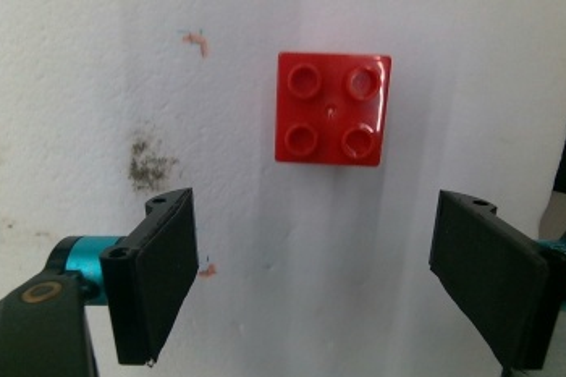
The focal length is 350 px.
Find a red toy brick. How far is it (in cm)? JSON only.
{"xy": [332, 107], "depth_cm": 9.9}
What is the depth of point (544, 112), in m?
0.132
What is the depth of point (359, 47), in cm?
13.1
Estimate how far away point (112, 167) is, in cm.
15.2
